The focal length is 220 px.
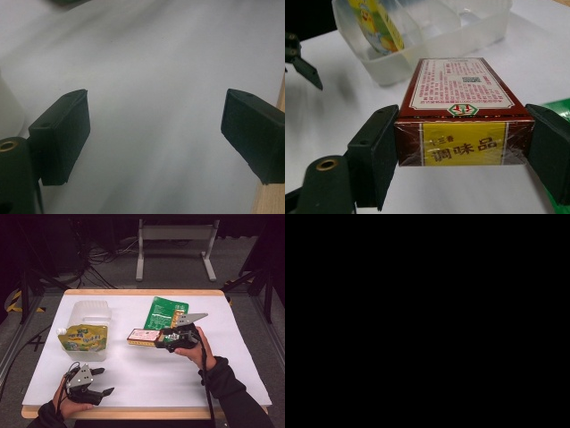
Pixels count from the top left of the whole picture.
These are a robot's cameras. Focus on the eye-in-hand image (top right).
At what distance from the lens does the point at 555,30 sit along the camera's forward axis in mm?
317

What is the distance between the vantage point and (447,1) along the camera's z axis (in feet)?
1.275

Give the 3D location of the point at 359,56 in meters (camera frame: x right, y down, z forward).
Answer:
(-0.084, -0.062, 0.273)

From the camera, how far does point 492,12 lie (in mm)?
346

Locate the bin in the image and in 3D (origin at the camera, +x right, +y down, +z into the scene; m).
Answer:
(441, 19), at (0.024, -0.142, 0.345)

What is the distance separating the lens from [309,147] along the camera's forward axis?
263 mm

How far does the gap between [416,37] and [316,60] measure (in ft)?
0.641

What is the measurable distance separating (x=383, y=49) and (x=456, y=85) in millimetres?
192

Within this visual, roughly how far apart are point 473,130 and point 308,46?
0.457m

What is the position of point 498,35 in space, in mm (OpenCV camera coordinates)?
(106, -108, 314)

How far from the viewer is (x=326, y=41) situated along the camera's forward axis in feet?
1.436

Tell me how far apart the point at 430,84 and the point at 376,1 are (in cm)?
16.0

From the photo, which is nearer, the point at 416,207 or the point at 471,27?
the point at 416,207

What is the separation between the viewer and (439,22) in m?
0.359

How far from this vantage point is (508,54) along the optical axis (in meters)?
0.301

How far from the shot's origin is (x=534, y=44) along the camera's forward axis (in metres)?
0.303

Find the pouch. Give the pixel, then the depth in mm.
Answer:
(369, 15), 250 mm

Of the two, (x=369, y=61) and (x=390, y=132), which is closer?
(x=390, y=132)

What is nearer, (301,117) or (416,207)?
(416,207)
